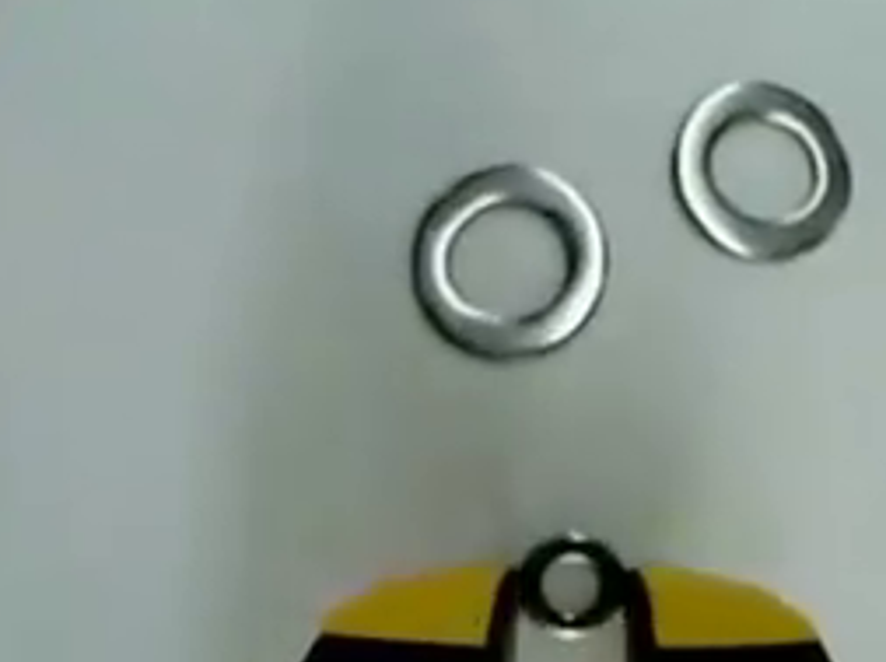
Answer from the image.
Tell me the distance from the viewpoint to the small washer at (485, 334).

Looks like 5.0 inches.

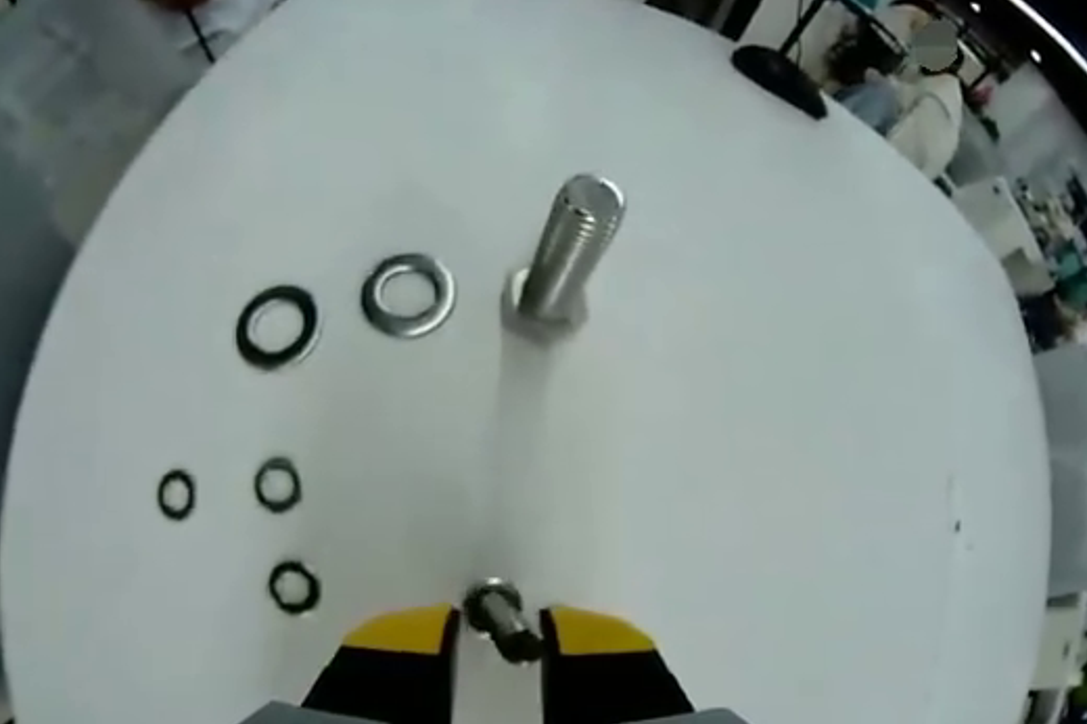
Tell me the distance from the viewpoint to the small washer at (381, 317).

Looks like 6.2 inches.

